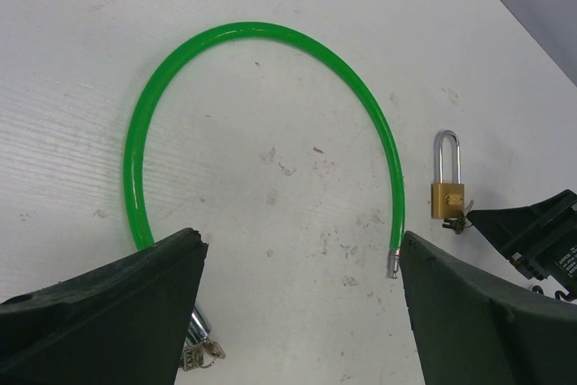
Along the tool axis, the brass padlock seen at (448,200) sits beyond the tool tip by 19.3 cm.
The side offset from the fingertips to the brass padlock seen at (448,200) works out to 17.6 cm right.
